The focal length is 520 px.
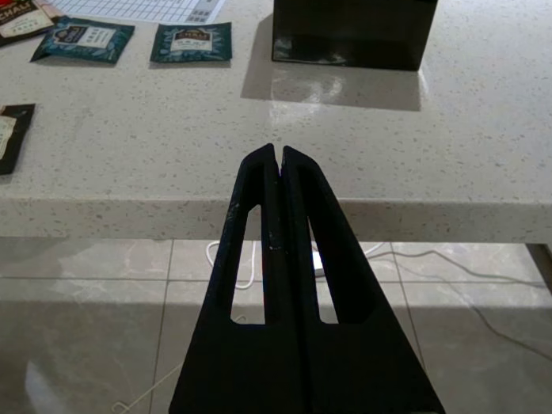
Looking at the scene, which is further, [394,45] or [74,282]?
[74,282]

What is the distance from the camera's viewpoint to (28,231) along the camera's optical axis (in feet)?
1.14

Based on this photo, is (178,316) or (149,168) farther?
(178,316)

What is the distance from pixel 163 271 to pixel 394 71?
3.380 feet

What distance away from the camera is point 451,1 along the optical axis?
593 mm

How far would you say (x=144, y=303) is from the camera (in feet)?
4.26

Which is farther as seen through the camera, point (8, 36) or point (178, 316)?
point (178, 316)

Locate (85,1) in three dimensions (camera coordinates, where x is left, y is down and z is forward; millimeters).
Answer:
(218, -234, 563)

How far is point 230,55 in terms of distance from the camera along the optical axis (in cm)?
47.6

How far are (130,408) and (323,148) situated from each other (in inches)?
37.19

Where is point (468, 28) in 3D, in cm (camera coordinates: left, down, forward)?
(-19.7, -18.4, 54.3)

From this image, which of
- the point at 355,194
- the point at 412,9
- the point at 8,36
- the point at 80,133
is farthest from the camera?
the point at 8,36

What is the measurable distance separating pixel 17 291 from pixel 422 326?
40.90 inches

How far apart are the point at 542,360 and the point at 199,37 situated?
3.810ft

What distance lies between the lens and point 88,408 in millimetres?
1109

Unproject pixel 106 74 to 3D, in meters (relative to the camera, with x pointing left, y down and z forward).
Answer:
(0.153, -0.118, 0.448)

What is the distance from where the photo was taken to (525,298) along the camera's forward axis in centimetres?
138.4

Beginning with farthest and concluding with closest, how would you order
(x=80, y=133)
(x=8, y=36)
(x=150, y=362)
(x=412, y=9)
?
1. (x=150, y=362)
2. (x=8, y=36)
3. (x=412, y=9)
4. (x=80, y=133)

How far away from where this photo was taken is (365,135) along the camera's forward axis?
400 mm

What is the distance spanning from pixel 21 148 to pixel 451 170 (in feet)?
1.02

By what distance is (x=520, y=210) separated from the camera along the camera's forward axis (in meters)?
0.36

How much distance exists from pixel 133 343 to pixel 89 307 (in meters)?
0.17

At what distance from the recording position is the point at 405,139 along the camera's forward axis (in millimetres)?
399
